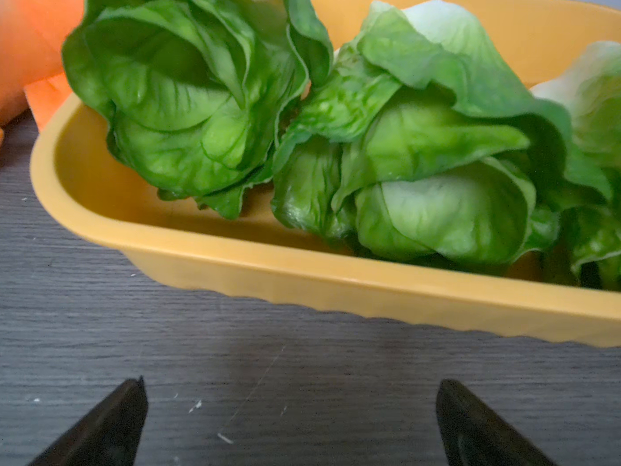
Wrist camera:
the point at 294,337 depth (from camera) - 14.9 cm.
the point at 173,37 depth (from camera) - 11.4 cm.
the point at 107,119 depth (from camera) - 12.3 cm.
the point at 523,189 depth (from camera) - 11.1 cm.
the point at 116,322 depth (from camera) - 14.4 cm.
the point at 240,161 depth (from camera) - 12.7 cm.
